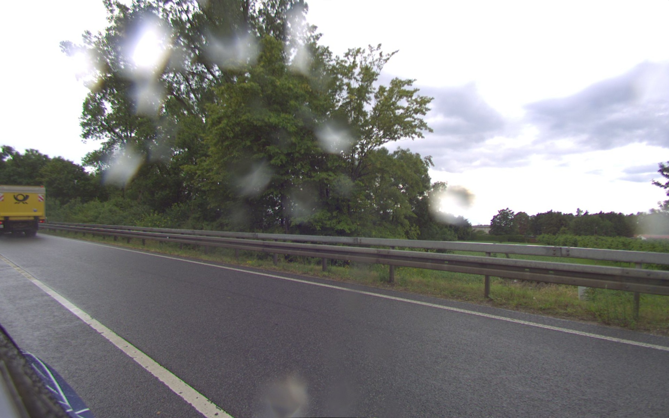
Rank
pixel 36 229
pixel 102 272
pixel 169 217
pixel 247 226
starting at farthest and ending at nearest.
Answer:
pixel 36 229 → pixel 169 217 → pixel 247 226 → pixel 102 272

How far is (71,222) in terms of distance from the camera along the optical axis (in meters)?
29.4

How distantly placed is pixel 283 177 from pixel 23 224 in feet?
72.3

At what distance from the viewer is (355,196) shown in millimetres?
13011

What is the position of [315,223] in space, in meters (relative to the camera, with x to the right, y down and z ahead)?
(-0.50, 0.57, 12.88)

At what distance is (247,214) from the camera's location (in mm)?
16237

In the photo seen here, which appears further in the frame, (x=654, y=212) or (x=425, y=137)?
(x=654, y=212)

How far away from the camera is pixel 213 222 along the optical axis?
68.7 ft

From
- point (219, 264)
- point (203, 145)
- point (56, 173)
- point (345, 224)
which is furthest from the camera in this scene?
point (56, 173)

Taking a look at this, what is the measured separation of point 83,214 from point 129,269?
2858 cm

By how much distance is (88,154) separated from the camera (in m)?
45.8

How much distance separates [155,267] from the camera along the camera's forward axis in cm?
977

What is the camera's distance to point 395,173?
12.9m

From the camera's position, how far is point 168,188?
24.1m

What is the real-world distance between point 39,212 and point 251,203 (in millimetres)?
16394

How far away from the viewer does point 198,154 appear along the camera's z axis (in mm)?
19518

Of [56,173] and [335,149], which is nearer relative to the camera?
[335,149]

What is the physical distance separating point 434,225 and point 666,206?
15244 mm

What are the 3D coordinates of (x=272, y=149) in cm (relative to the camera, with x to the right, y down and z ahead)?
(-209, -209, 1280)

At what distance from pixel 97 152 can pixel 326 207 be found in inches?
1884

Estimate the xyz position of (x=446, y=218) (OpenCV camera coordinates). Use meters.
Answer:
(10.59, 0.97, 31.42)

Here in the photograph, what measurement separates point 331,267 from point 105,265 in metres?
7.48
